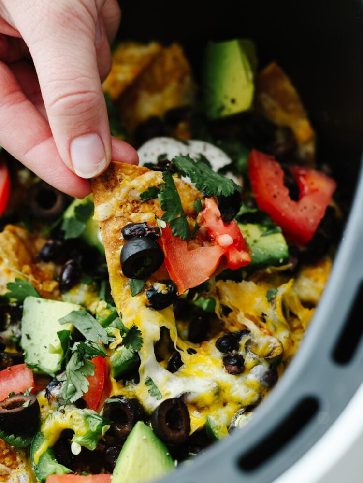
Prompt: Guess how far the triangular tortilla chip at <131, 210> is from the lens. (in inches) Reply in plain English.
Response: Its depth is about 10.5 inches.

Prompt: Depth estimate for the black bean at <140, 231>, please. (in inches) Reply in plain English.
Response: I'd say 10.0 inches.

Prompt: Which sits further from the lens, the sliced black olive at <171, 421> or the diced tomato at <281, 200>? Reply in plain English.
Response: Probably the diced tomato.

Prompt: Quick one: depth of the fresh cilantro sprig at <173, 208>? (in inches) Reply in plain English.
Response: It's roughly 10.1 inches from the lens.

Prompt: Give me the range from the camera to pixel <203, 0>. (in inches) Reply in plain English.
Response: Around 13.8 inches.

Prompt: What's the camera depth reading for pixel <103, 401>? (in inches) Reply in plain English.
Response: I'd estimate 10.3 inches.

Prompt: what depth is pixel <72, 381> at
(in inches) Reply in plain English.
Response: Pixel <72, 381> sits about 10.0 inches away.

